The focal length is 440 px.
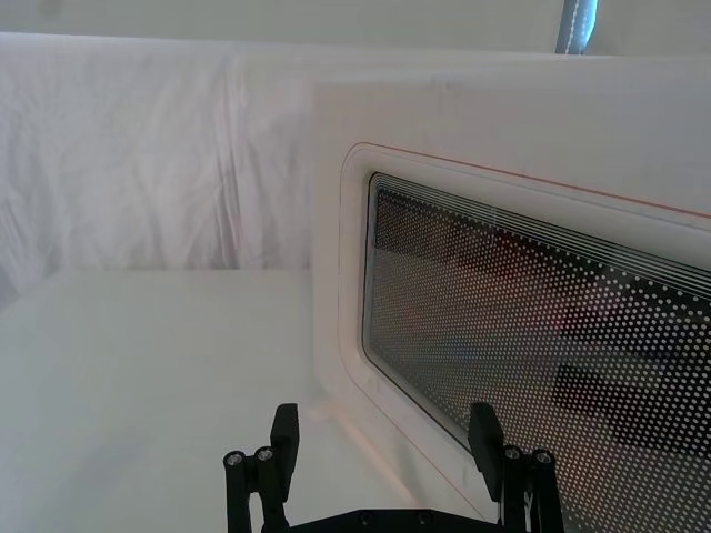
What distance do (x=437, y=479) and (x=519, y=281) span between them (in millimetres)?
134

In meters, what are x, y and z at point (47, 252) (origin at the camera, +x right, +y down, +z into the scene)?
(-0.469, -0.022, 0.657)

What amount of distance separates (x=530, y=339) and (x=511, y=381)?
0.025 metres

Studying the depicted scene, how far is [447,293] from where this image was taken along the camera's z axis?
22.7cm

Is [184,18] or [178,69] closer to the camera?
[178,69]

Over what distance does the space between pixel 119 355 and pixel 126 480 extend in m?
0.161

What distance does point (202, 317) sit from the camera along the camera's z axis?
497 millimetres

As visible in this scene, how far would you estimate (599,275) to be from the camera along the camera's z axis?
159 mm

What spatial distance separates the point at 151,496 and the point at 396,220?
9.11 inches

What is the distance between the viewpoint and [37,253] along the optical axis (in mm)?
656

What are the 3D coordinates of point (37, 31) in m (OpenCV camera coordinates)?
(-0.551, -0.404, 0.748)

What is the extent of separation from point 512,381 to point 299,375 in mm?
236

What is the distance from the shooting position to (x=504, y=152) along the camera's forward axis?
17.4cm

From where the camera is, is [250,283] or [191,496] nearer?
[191,496]

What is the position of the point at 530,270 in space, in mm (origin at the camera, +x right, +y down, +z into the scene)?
(72, 1, 183)

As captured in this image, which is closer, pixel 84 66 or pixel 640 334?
pixel 640 334

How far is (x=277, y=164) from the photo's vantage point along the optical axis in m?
0.648

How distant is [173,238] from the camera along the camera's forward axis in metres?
0.671

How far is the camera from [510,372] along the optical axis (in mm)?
202

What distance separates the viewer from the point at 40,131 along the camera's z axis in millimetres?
601

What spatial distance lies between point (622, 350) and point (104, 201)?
68.4cm

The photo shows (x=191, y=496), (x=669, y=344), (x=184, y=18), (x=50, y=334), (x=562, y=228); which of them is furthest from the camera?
(x=184, y=18)

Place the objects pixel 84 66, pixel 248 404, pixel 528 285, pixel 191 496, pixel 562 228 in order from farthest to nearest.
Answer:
1. pixel 84 66
2. pixel 248 404
3. pixel 191 496
4. pixel 528 285
5. pixel 562 228
